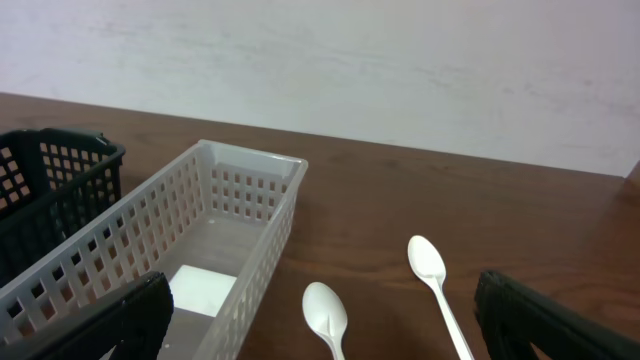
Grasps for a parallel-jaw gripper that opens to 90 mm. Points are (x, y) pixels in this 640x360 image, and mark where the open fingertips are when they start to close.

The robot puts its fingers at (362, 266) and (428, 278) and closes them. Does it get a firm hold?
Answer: No

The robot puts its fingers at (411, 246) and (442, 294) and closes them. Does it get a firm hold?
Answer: No

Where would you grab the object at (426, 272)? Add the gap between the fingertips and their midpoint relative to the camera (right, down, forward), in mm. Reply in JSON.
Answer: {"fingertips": [[394, 264], [451, 263]], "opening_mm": 66, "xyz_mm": [115, 92, 348]}

